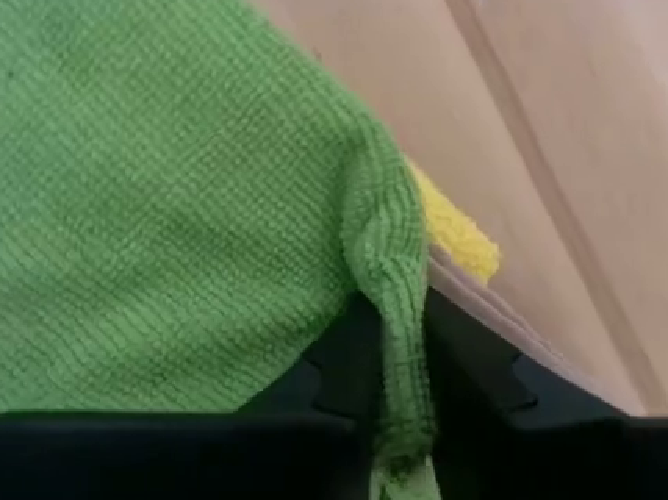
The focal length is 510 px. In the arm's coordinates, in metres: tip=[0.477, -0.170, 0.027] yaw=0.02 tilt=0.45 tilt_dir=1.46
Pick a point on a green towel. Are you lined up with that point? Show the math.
Green towel: at (136, 199)
Spot straight below the gripper: (398, 314)
Offset right in the picture ≈ -0.059 m
Offset up in the picture ≈ 0.025 m
Picture right, in the arm's axes = (cos(yaw), sin(yaw)) = (cos(0.02), sin(0.02)) = (1.000, 0.020)
Picture up, in the arm's axes = (-sin(yaw), cos(yaw)) = (-0.020, 1.000)
Move = offset right × picture right + offset up × picture up = -0.059 × (1.000, 0.020) + 0.025 × (-0.020, 1.000) = (-0.059, 0.024) m
Goal = tip + move = (0.477, -0.170) + (-0.059, 0.024) = (0.418, -0.146) m
Distance to move = √((-0.059)² + 0.024²) = 0.064 m
Lined up (within 0.02 m)? 0.064 ≥ 0.02, so no
